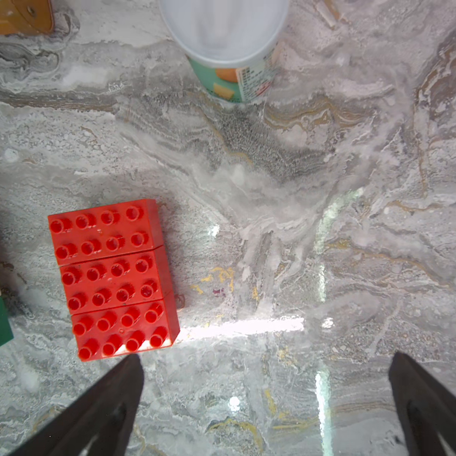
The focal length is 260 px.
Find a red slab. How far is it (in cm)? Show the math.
Location: (125, 279)
Edge pixels: (65, 292), (169, 271)
Size in the image = √((169 − 65)² + (292 − 271)²) = 106 px
Real size ≈ 6.9 cm
Distance = focal length × real size ÷ size in the image = 260 × 6.9 ÷ 106 = 16.9 cm
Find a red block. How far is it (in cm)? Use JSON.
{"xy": [113, 230], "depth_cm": 16.9}
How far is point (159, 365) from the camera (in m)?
0.22
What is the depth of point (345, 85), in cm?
20.0
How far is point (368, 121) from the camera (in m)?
0.20
